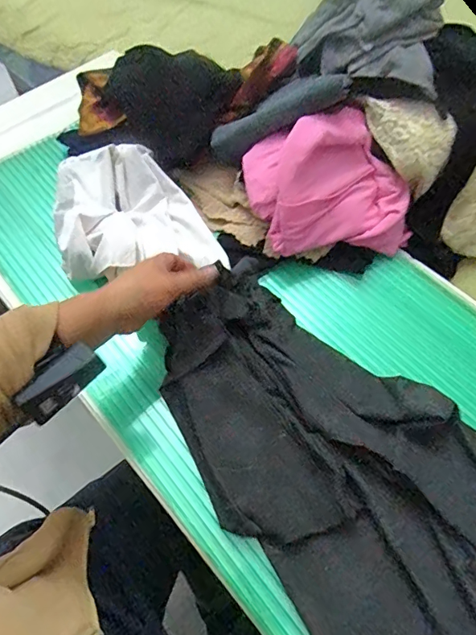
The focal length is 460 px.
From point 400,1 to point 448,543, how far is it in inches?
22.81

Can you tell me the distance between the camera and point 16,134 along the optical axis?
774 mm

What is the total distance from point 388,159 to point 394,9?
16.8 cm

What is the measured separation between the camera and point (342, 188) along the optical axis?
556 mm

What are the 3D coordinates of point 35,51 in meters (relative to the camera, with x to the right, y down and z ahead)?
(-0.447, -0.588, 0.984)

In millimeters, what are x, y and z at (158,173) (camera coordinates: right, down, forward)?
(-106, -193, 606)

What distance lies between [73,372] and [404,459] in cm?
32.1

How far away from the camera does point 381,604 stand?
42.0cm

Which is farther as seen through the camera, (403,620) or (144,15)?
(144,15)

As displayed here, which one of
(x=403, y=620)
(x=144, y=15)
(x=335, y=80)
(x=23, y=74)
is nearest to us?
(x=403, y=620)

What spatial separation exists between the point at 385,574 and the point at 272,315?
275mm

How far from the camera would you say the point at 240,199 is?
24.28 inches

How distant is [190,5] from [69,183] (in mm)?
638

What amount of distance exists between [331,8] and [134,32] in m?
0.55

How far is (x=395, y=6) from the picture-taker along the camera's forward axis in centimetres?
52.0

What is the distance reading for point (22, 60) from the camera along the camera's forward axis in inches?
40.72

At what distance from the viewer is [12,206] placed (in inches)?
28.46

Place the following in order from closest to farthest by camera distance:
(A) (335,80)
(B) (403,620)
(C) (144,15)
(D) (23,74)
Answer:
(B) (403,620) < (A) (335,80) < (C) (144,15) < (D) (23,74)

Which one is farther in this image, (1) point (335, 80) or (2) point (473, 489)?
(1) point (335, 80)

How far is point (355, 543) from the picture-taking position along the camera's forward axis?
0.44 meters

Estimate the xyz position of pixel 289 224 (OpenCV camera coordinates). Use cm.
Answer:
(6.2, -11.2, 54.7)

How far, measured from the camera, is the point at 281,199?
0.54 meters

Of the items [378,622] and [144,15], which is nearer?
[378,622]
